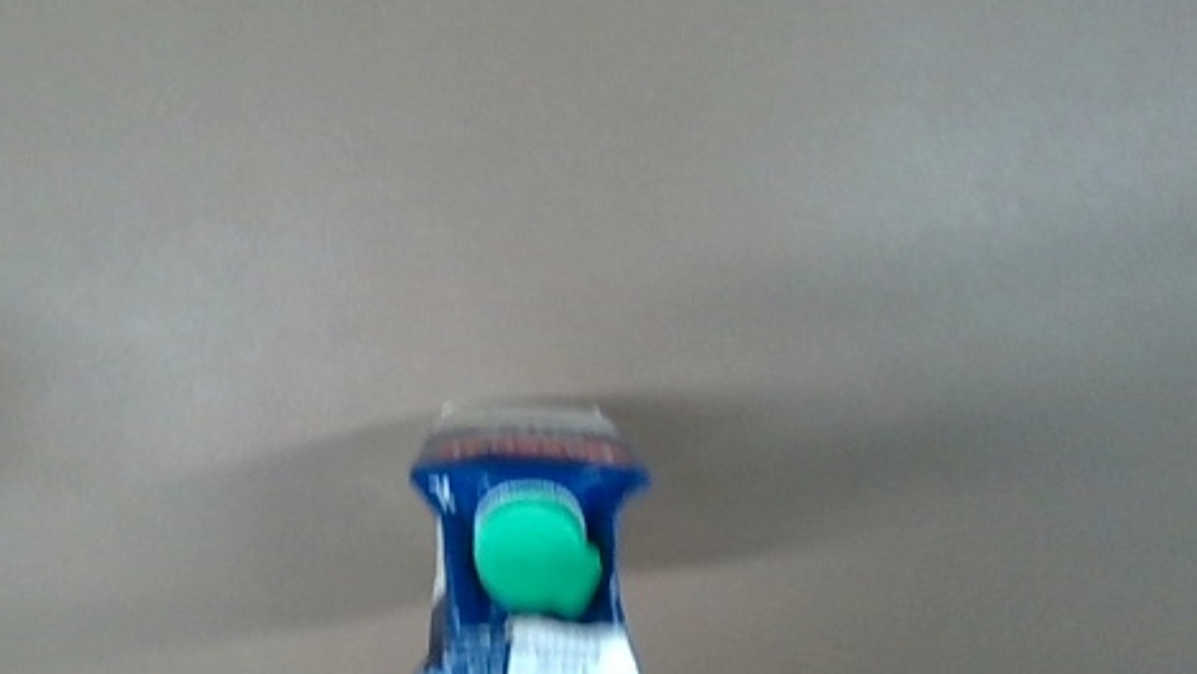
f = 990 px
Input: Measure the width of the green cap from the image. Measure in cm. Round it.
Output: 3 cm
Input: So how far away from us is the green cap in this picture (cm)? Round it.
Output: 27 cm
Input: Please tell me the depth of the dark blue gable-top milk carton as seen from the camera. Measure in cm. Round it.
Output: 28 cm
